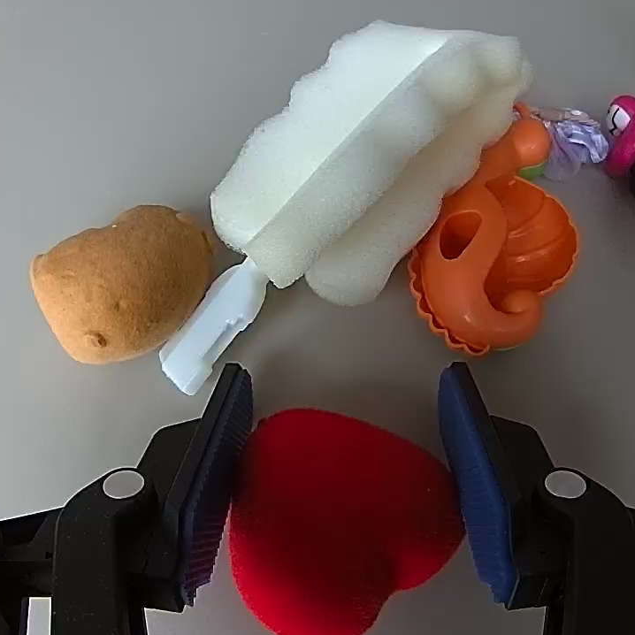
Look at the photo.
After the red heart-shaped sponge at pixel (337, 536) and the orange plastic toy trade places, the red heart-shaped sponge at pixel (337, 536) ends up on which side of where it started in the image, right or left?
=> Right
If this image were split down the middle into two tiles, which tile would hold the orange plastic toy, left or right?
=> Right
Reading the objects left to right like words in a sentence, does the red heart-shaped sponge at pixel (337, 536) come after or before the orange-brown sponge at pixel (120, 279)?
=> After
Is it true that the orange-brown sponge at pixel (120, 279) is anywhere but the left half of the image?
=> No
If you rotated this photo by 180 degrees, would the orange plastic toy be the higher of the two, compared with the big white foam block at pixel (363, 164)?
=> Yes
